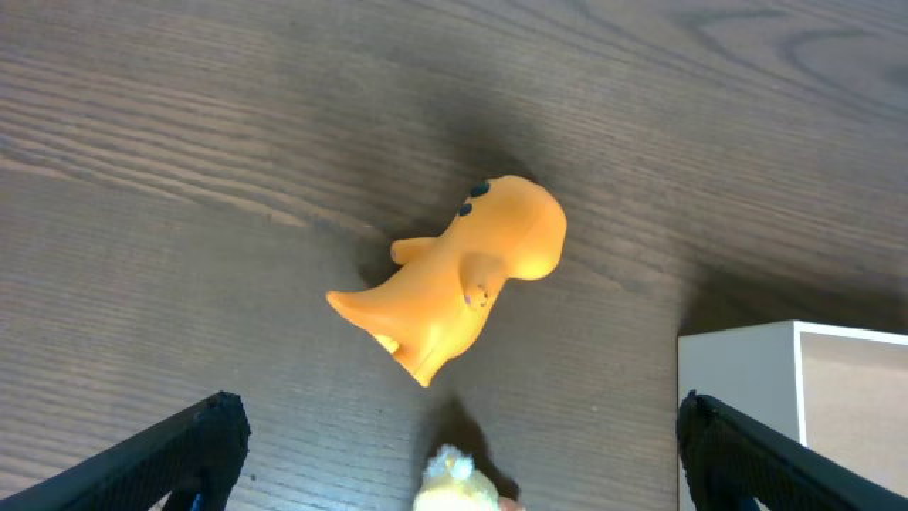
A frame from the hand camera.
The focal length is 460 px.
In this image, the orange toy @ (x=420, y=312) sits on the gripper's left.
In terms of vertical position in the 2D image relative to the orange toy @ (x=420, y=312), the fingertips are further down.
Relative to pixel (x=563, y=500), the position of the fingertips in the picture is higher.
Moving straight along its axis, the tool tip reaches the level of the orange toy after 0.135 m.
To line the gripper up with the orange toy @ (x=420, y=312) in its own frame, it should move 0.019 m to the left and 0.062 m down.
